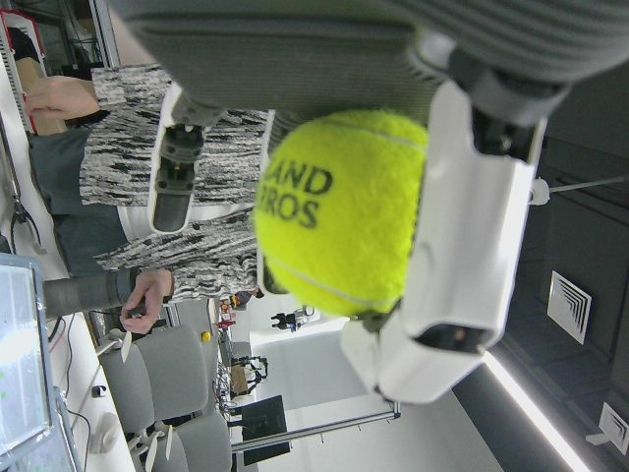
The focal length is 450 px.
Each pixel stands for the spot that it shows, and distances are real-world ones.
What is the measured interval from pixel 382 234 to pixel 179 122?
0.099 meters

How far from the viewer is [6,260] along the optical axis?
27.02 inches

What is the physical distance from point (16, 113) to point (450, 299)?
3.775ft

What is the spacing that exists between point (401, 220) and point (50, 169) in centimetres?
111.0

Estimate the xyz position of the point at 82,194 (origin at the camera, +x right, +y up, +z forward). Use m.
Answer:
(-0.510, 0.087, 0.991)

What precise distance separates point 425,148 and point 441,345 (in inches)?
1.66

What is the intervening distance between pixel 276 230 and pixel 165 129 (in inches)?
3.73

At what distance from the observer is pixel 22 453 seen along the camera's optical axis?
635 mm

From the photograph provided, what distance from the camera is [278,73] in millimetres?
89

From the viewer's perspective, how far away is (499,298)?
7.8 cm

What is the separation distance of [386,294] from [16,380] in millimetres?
741

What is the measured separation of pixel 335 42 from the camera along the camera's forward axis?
8.0 centimetres

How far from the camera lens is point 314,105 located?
9.9 centimetres

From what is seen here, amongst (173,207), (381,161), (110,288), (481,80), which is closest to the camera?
(481,80)

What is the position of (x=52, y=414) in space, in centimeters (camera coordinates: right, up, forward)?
(-42.9, -29.3, 73.7)

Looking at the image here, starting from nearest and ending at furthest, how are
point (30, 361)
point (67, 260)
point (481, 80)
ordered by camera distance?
point (481, 80), point (30, 361), point (67, 260)

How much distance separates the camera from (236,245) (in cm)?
100.8

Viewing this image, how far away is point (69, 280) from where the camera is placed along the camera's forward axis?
88.4 centimetres

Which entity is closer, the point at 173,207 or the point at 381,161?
the point at 381,161

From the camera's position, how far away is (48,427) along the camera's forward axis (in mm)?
718

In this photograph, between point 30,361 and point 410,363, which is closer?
point 410,363

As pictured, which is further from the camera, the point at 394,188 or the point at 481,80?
the point at 394,188

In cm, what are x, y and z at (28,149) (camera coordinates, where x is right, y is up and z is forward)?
(-63.6, 18.6, 100.1)
